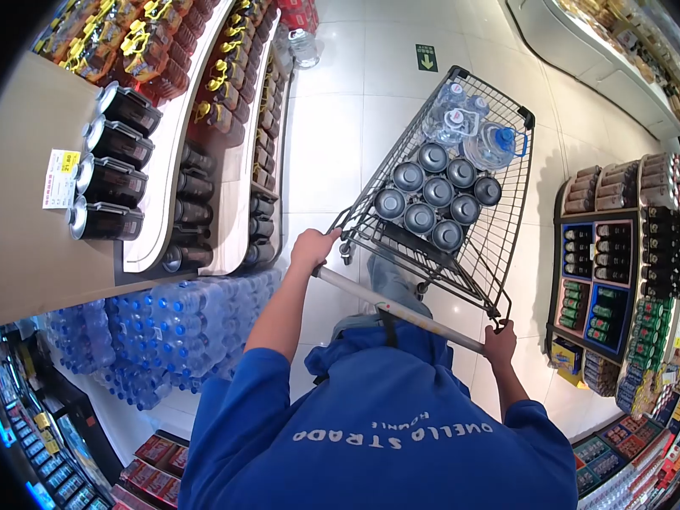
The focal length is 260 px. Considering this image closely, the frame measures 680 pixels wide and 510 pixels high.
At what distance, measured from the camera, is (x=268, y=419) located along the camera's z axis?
0.26 m

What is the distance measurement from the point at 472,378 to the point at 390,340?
4.317 ft

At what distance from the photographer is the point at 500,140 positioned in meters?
0.64

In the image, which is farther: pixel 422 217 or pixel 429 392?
pixel 422 217

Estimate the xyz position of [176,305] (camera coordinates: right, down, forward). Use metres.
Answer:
(-0.474, 0.139, 0.635)

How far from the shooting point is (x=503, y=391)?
0.43 meters

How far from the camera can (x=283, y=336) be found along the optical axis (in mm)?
397

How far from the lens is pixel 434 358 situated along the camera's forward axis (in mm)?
547

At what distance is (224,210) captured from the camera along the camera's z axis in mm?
1015

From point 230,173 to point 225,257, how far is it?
35.5 cm

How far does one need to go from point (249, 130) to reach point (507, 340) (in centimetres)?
118.9

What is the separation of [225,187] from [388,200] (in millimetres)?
681

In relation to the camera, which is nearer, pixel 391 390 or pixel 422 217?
pixel 391 390

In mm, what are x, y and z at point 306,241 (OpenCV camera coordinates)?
(-69, -29, 534)

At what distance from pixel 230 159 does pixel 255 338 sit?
88.9 centimetres

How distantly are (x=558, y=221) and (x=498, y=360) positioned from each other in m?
1.46

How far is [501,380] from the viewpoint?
44.7 centimetres

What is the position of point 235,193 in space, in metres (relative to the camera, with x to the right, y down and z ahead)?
(-0.436, -0.256, 1.007)

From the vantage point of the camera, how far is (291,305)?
16.91 inches

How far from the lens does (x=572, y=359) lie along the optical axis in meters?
1.06
